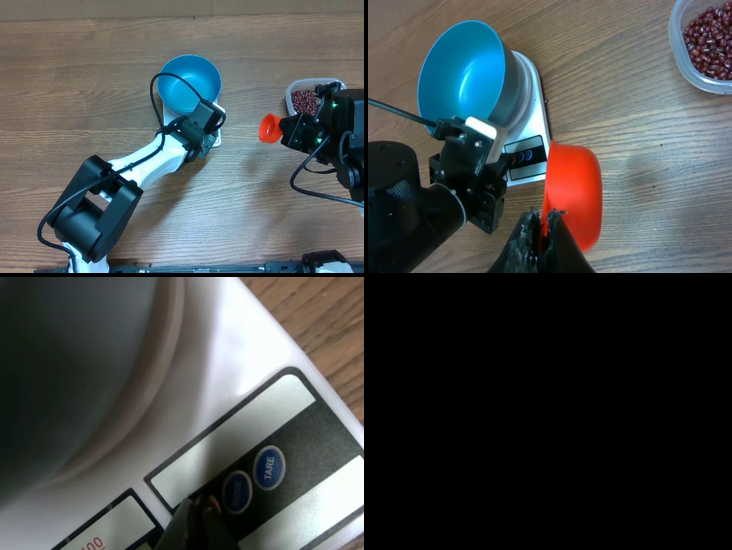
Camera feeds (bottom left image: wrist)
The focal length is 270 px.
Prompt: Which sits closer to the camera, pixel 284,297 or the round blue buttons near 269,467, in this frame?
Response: That's the round blue buttons near 269,467.

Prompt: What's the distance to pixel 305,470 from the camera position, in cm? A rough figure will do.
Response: 9 centimetres.

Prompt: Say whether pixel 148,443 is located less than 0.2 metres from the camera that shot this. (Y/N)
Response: Y

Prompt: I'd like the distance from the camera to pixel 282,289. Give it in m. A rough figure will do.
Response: Its depth is about 0.12 metres.

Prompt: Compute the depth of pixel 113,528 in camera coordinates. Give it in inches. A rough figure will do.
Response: About 4 inches.

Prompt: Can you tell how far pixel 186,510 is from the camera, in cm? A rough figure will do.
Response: About 8 centimetres.

